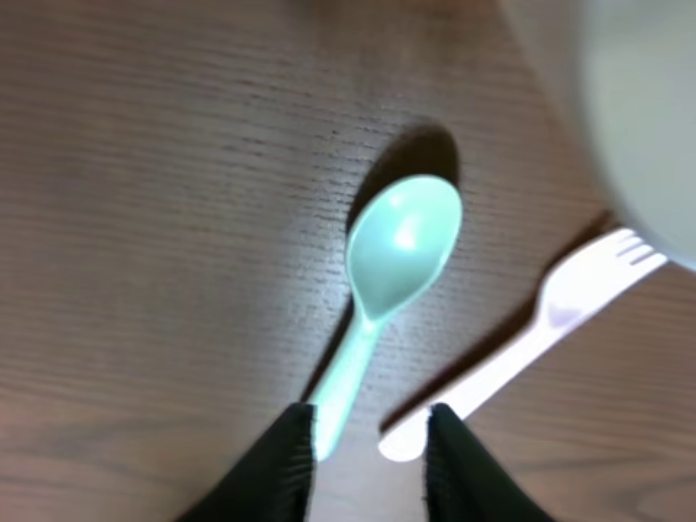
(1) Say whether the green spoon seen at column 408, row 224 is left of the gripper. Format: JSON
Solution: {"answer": false}
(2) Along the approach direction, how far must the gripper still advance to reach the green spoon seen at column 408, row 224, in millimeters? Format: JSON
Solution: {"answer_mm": 63}
